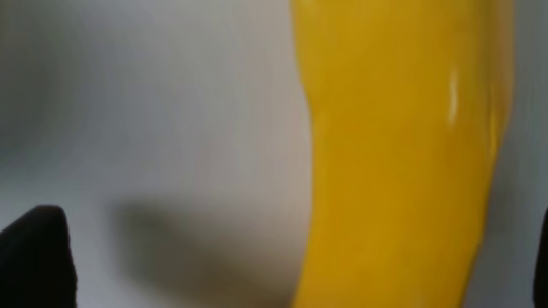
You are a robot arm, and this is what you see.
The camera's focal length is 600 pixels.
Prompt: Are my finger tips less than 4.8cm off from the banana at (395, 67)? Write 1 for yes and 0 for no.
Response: 1

